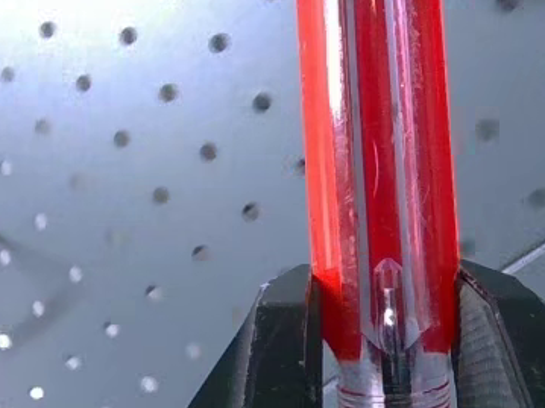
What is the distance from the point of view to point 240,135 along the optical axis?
0.681 feet

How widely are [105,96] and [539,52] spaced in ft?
0.487

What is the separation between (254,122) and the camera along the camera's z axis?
0.674 ft

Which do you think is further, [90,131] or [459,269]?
[90,131]

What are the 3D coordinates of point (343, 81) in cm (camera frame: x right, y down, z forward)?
(1.1, -1.9, 9.1)

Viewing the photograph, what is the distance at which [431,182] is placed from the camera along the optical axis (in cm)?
9.0

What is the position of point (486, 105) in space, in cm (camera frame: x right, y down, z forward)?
(6.5, -3.0, 17.6)

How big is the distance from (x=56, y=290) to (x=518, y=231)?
167 mm

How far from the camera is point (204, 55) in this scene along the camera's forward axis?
0.686 ft

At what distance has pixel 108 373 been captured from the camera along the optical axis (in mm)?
225

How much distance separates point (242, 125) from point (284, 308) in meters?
0.130

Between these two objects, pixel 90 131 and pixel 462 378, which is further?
pixel 90 131

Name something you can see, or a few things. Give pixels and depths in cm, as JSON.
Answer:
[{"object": "slim red-handled screwdriver", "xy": [375, 137], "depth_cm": 9.0}]

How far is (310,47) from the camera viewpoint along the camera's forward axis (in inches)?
3.76

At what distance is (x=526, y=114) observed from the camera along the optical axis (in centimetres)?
17.2

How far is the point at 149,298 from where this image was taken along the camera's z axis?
22.1cm

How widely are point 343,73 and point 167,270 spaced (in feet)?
0.470

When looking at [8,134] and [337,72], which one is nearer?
[337,72]
